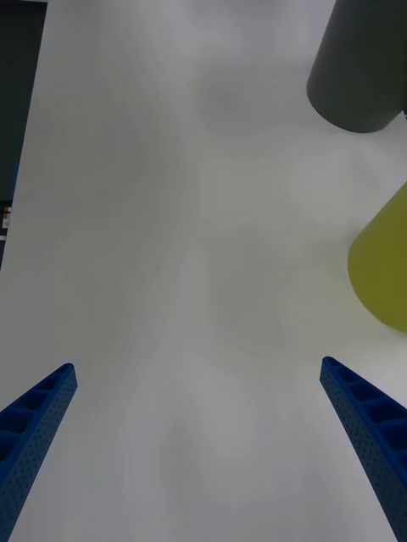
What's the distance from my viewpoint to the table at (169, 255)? approximately 40.0 cm
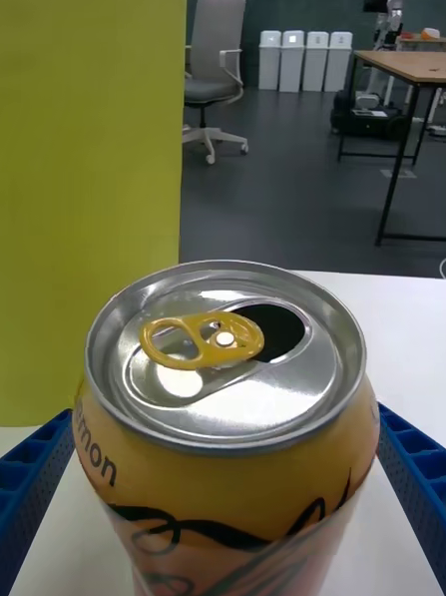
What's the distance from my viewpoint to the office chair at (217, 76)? approximately 262.9 cm
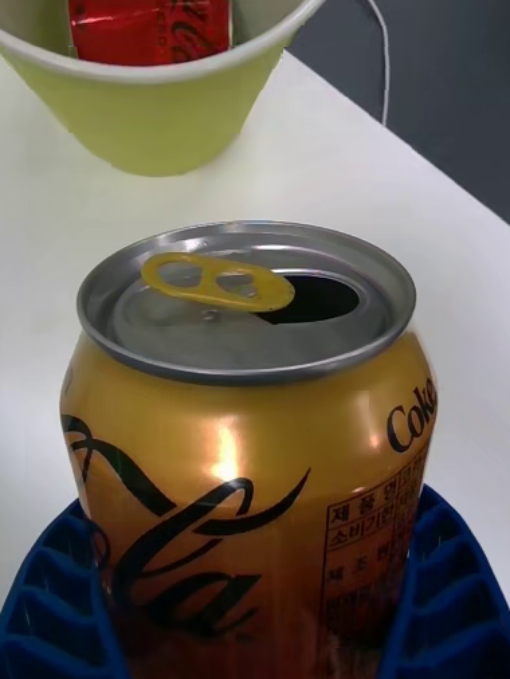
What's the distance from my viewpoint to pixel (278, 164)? approximately 43.2 cm
